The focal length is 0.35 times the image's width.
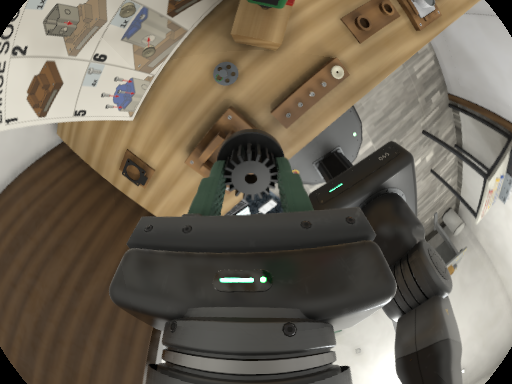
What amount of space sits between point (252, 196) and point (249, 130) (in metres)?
0.058

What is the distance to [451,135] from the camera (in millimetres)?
965

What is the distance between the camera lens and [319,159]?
2.995 feet

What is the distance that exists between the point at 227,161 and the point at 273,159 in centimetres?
3.8

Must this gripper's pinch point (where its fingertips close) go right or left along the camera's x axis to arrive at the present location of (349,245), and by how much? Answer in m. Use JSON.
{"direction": "right", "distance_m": 0.040}

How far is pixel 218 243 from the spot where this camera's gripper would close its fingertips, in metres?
0.105

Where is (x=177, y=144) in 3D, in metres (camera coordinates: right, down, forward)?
(-0.163, -0.098, 0.341)

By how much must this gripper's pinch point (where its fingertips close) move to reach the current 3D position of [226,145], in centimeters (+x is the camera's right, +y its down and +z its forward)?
(-2.1, -1.9, -1.0)

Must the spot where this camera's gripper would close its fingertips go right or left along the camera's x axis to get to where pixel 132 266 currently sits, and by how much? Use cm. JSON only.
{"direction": "left", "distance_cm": 4.4}

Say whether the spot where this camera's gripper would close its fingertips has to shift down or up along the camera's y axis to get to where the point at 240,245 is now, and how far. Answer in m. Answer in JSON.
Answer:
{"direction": "down", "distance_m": 0.041}

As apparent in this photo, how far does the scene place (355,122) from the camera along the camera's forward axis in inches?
31.03

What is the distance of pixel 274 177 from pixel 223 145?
5.2cm

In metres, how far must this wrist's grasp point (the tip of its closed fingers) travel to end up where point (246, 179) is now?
0.016

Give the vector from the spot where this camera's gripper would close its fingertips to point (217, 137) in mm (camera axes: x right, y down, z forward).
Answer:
(-58, -67, 117)

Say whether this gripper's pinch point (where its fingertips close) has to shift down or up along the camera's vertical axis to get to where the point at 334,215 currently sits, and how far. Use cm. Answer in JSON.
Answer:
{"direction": "down", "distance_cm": 3.2}

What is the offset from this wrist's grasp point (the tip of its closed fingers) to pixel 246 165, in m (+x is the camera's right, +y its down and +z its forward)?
(-0.003, 0.001, -0.024)

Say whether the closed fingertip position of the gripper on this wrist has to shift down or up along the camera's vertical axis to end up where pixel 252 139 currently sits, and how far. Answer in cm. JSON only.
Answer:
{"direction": "up", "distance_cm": 2.3}

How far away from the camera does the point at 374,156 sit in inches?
12.89

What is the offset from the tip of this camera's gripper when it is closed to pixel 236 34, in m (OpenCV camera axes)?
(-0.022, -0.188, 0.012)

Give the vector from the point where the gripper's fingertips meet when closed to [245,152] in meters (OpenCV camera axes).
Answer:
(-0.005, -0.012, -0.011)
